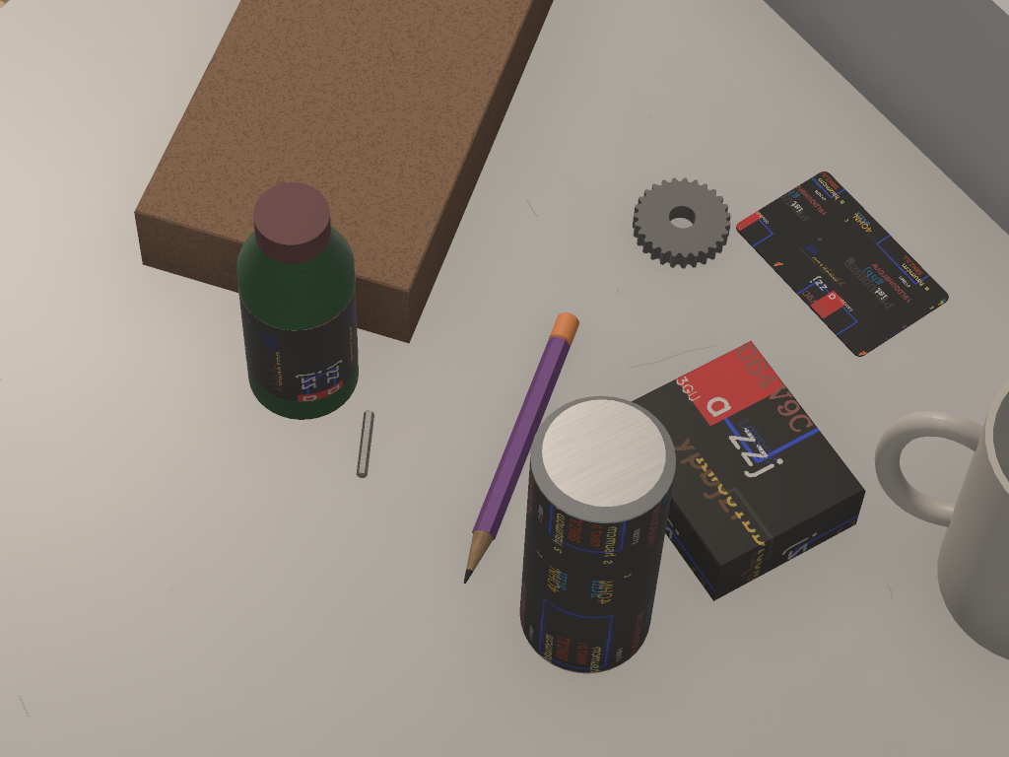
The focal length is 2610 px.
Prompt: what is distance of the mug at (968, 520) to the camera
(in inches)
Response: 40.0

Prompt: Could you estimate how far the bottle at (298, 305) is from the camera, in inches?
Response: 40.7

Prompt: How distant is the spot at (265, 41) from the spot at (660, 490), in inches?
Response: 13.1

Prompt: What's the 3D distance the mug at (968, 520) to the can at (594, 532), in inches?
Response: 6.5

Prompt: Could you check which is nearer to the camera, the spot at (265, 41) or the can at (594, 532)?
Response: can at (594, 532)

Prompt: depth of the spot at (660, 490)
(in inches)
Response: 37.0

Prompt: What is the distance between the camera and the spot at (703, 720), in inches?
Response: 40.8

